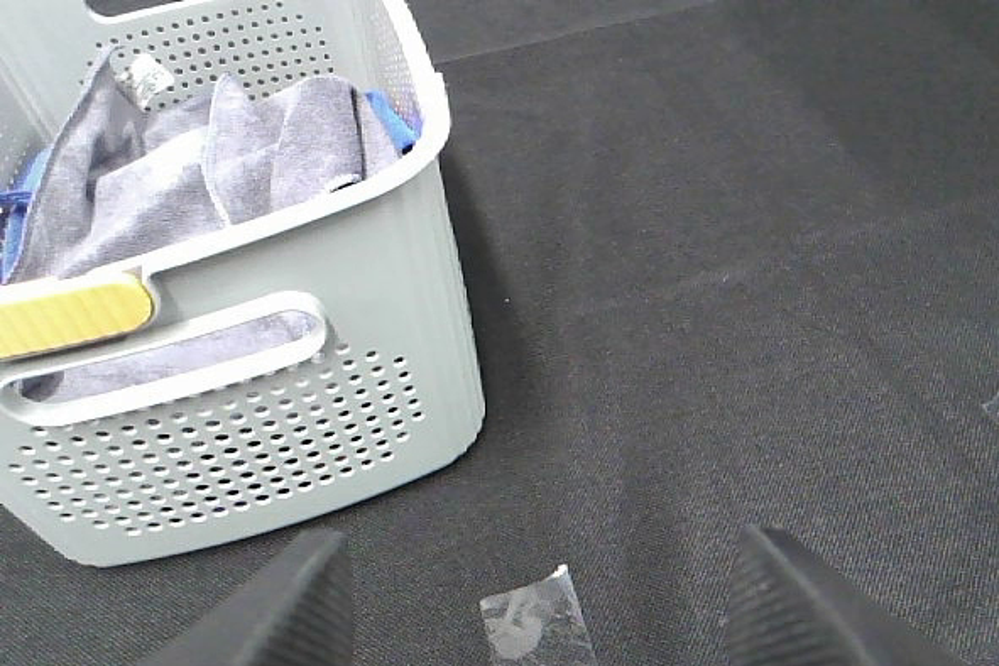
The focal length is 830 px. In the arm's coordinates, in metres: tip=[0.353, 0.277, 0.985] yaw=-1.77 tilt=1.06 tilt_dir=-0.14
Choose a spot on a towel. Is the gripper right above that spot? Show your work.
Towel: pixel (186, 163)
Going straight down, the gripper lands: below the image
Gap right in the image ~ -0.214 m
Gap up in the image ~ 0.346 m
Image right, in the arm's axes = (cos(yaw), sin(yaw)) = (cos(-1.77), sin(-1.77)) = (-0.198, -0.980)
Image up, in the arm's axes = (-sin(yaw), cos(yaw)) = (0.980, -0.198)
Move = gap right * image right + gap up * image up = -0.214 * (-0.198, -0.980) + 0.346 * (0.980, -0.198) = (0.381, 0.141) m
Target = tip + move = (0.353, 0.277) + (0.381, 0.141) = (0.734, 0.418) m
Length of the move = sqrt(0.381**2 + 0.141**2) = 0.406 m
Lined up (within 0.02 m)? 0.406 >= 0.02, so no
